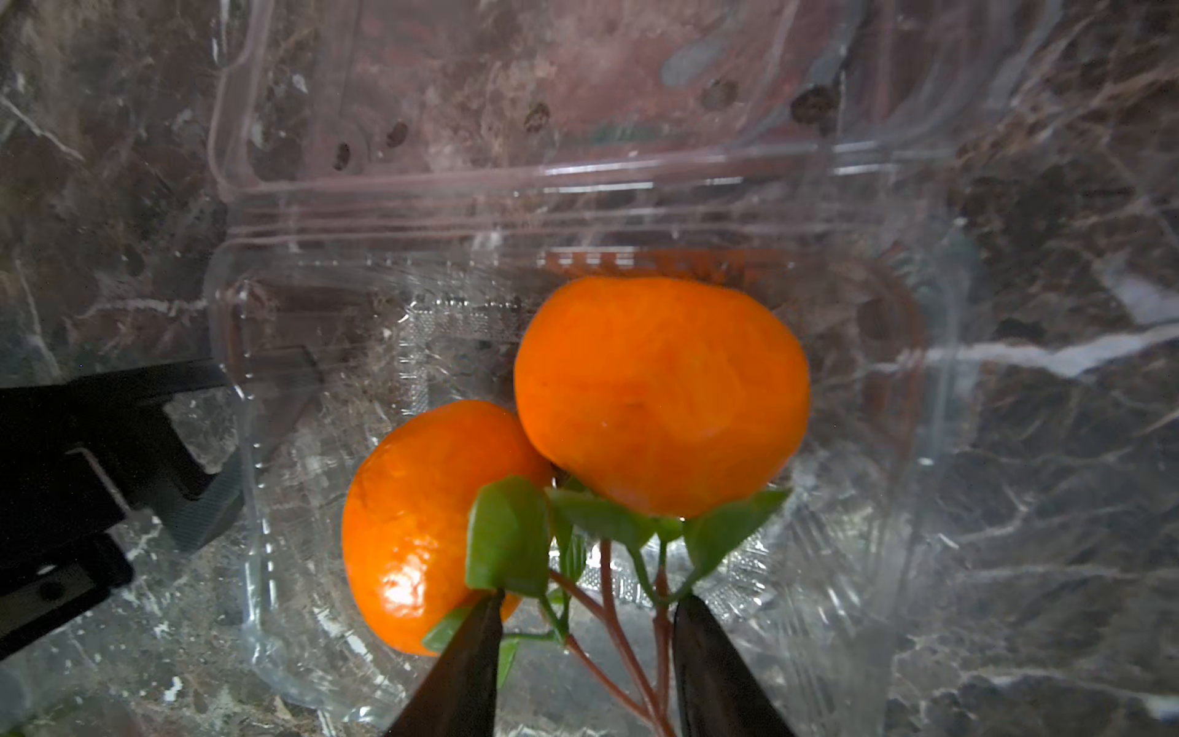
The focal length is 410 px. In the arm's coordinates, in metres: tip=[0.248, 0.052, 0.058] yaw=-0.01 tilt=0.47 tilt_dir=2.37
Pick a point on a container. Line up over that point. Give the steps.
Container: at (387, 267)
Spot straight below the gripper: (637, 516)
Offset right in the picture ≈ -0.102 m
Offset up in the picture ≈ 0.080 m
Picture right, in the arm's axes = (cos(yaw), sin(yaw)) = (cos(-0.01), sin(-0.01)) = (1.000, -0.010)
Picture up, in the arm's axes = (-sin(yaw), cos(yaw)) = (0.010, 1.000)
Move = offset right * picture right + offset up * picture up = -0.102 * (1.000, -0.010) + 0.080 * (0.010, 1.000) = (-0.101, 0.081) m
New position = tip + move = (0.248, 0.052) + (-0.101, 0.081) = (0.147, 0.133) m
Distance to move = sqrt((-0.101)^2 + 0.081^2) = 0.129 m
Already lined up (within 0.02 m)? 0.129 >= 0.02, so no
